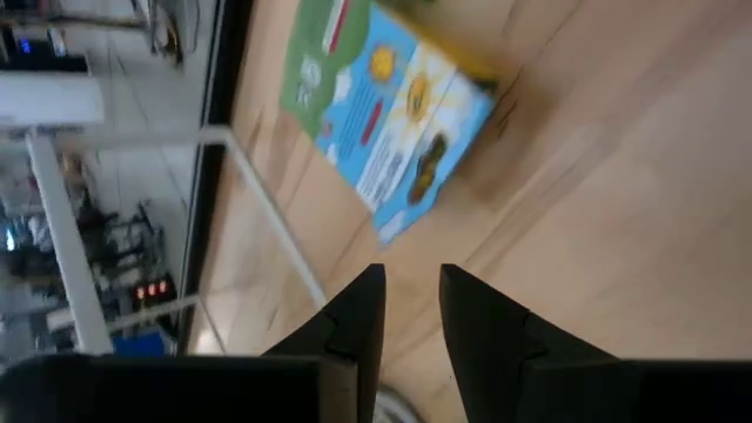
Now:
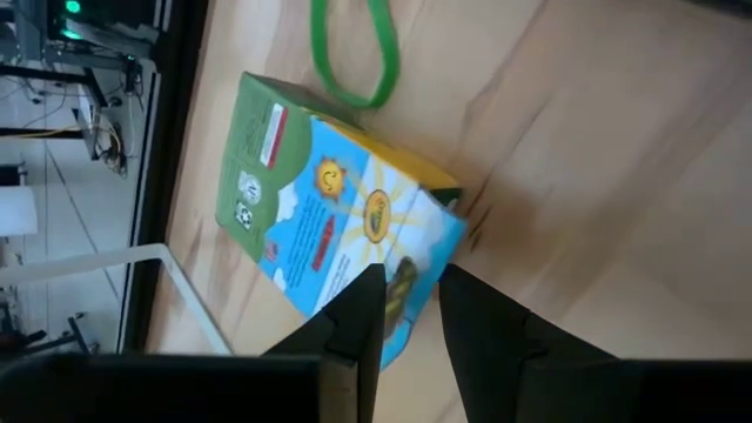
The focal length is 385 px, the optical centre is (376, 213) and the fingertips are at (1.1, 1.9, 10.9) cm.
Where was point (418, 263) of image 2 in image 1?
[446, 136]
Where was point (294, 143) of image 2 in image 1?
[352, 31]
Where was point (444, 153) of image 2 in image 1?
[487, 43]
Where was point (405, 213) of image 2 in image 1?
[442, 95]
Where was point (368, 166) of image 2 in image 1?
[415, 53]
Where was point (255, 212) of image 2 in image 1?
[314, 94]
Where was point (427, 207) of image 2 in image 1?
[460, 90]
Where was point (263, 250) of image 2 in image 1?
[320, 128]
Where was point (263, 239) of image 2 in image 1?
[321, 118]
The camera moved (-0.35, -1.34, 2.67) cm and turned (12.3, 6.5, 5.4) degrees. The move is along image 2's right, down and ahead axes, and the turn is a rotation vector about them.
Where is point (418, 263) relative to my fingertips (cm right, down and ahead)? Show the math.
Match in image 1: (446, 136)
Lens distortion: small
Corrected for the turn = (446, 136) rotated by (-12.3, -6.5, -5.4) degrees = (397, 216)
Parallax in y = 216 - 263 = -47 px
Pixels from centre = 216 - 213 = 3 px
Depth = (focal length × move down - pixels from centre × move ahead) / parallax = (385 × (-1.34) - 3 × 2.67) / (-47) = (-515.9 - 8.01) / (-47) = -523.91 / (-47) = 11.1 cm
Right of the camera = (x - centre x) × depth / focal length = (418 - 376) × 11.1 / 385 = 1.2 cm
Down from the camera = (y - centre y) × depth / focal length = (263 - 213) × 11.1 / 385 = 1.4 cm
Offset = (right, down, depth) - fingertips = (1.2, 1.4, 11.1) - (1.1, 1.9, 10.9) = (0.1, -0.5, 0.2) cm
Would the fingertips close on that exact spot? yes
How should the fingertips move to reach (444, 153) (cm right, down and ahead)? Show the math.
Match in image 1: (487, 43)
Lens distortion: small
Corrected for the turn = (487, 43) rotated by (-12.3, -6.5, -5.4) degrees = (424, 130)
Parallax in y = 130 - 153 = -23 px
Pixels from centre = 130 - 213 = -83 px
Depth = (focal length × move down - pixels from centre × move ahead) / parallax = (385 × (-1.34) - (-83) × 2.67) / (-23) = (-515.9 - (-221.61)) / (-23) = -294.29 / (-23) = 12.8 cm
Right of the camera = (x - centre x) × depth / focal length = (444 - 376) × 12.8 / 385 = 2.3 cm
Down from the camera = (y - centre y) × depth / focal length = (153 - 213) × 12.8 / 385 = -2.0 cm
Offset = (right, down, depth) - fingertips = (2.3, -2.0, 12.8) - (1.1, 1.9, 10.9) = (1.2, -3.9, 1.9) cm
Would the fingertips close on that exact spot? no
